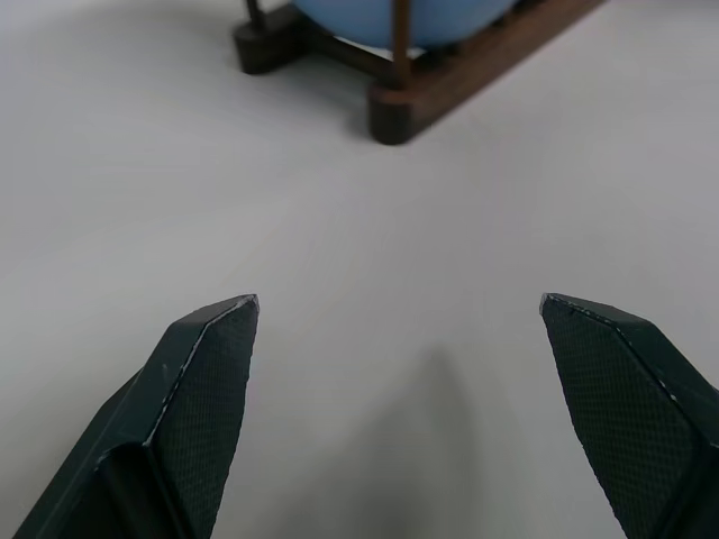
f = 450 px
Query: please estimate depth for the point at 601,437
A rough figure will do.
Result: about 0.08 m
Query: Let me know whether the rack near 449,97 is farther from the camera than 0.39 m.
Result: no
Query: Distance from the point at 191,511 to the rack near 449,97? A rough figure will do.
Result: about 0.19 m
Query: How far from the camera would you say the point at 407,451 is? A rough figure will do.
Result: about 0.11 m
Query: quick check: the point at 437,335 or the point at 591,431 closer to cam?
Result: the point at 591,431
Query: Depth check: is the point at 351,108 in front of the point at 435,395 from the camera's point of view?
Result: no
